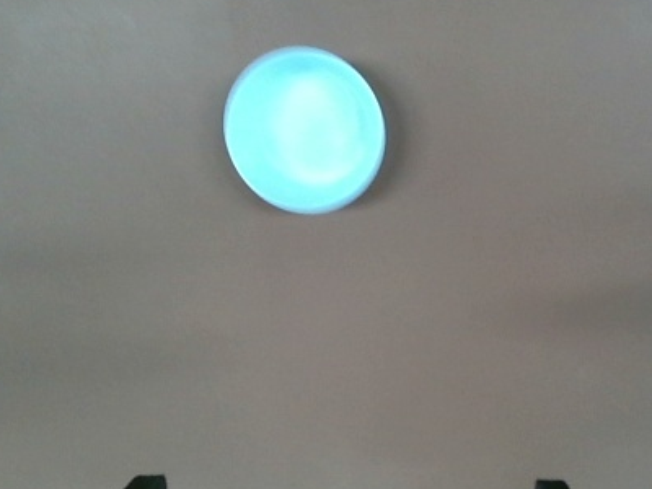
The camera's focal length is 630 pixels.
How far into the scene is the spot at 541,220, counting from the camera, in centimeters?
Around 51.4 cm
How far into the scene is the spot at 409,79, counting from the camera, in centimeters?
Around 50.1 cm
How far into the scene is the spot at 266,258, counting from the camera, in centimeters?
Around 55.8 cm
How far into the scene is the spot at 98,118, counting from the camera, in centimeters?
Around 54.6 cm
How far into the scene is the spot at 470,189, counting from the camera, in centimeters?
Around 51.7 cm
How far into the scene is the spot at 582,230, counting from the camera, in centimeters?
Around 51.1 cm
